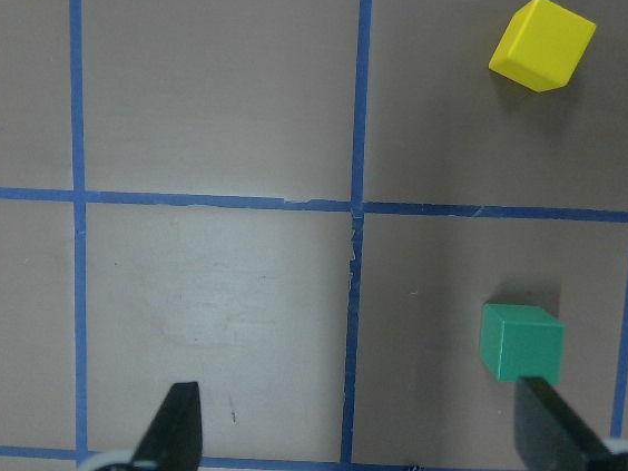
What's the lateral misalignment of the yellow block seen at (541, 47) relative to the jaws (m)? 0.152 right
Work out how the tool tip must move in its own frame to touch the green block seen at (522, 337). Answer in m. 0.148 right; 0.072 down; 0.235 forward
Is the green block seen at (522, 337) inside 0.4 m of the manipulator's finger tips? Yes.
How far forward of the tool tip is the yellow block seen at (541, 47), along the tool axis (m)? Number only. 0.236
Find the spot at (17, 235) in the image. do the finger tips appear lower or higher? Lower.
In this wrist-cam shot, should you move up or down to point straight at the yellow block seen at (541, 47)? up
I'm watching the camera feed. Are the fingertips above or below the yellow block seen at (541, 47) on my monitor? Below.
